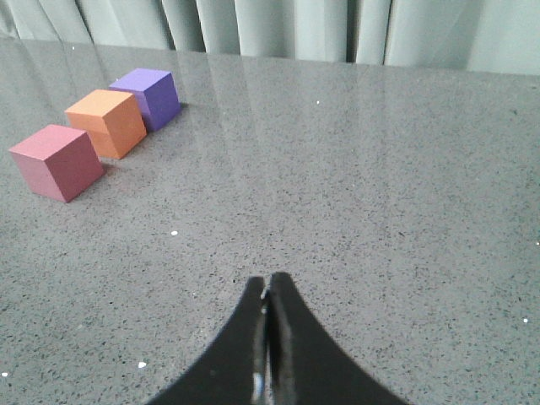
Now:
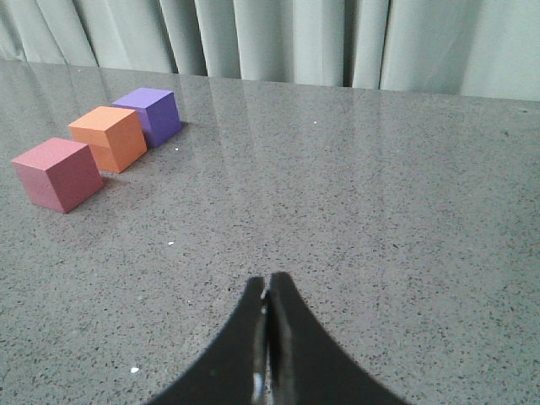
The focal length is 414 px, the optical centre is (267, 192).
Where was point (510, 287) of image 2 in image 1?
[517, 276]
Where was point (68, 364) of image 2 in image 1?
[76, 359]
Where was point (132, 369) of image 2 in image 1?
[140, 364]
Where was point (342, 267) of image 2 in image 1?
[348, 257]
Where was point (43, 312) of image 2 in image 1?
[49, 306]
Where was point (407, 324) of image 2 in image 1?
[413, 315]
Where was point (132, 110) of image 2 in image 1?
[130, 94]
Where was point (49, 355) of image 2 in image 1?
[56, 350]
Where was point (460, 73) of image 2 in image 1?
[467, 47]
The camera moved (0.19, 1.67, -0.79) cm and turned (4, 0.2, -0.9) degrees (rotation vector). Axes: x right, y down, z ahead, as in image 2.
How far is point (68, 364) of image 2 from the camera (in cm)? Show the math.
Same point in image 1: (76, 359)
Lens distortion: small
With the camera's turn undone = (76, 359) rotated by (-4, -0.2, 0.9) degrees = (65, 391)
Shift in y = 391 - 364 = 27 px
Pixels from centre = 391 - 192 = 199 px
Depth = (focal length × move down - pixels from centre × move ahead) / shift = (414 × 1.67 - 199 × (-0.79)) / 27 = (691.38 - (-157.21)) / 27 = 848.59 / 27 = 31.4 cm
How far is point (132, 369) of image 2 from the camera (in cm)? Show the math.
Same point in image 1: (140, 364)
Lens distortion: small
With the camera's turn undone = (140, 364) rotated by (-4, -0.2, 0.9) degrees = (131, 397)
Shift in y = 397 - 369 = 28 px
Pixels from centre = 397 - 192 = 205 px
Depth = (focal length × move down - pixels from centre × move ahead) / shift = (414 × 1.67 - 205 × (-0.79)) / 28 = (691.38 - (-161.95)) / 28 = 853.33 / 28 = 30.5 cm
